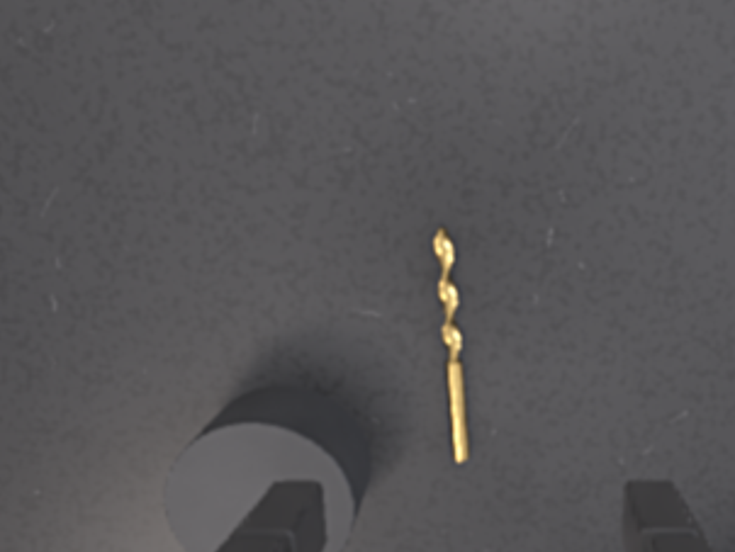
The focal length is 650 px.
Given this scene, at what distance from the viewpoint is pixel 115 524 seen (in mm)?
260

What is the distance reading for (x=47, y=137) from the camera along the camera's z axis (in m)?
0.23

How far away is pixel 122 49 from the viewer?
21.7 cm

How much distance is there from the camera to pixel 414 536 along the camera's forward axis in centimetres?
23.8

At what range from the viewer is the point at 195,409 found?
0.794 feet

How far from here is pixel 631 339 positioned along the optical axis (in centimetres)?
20.5

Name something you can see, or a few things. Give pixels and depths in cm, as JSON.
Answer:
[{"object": "cylinder", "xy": [261, 455], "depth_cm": 20.8}]

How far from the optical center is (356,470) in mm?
215
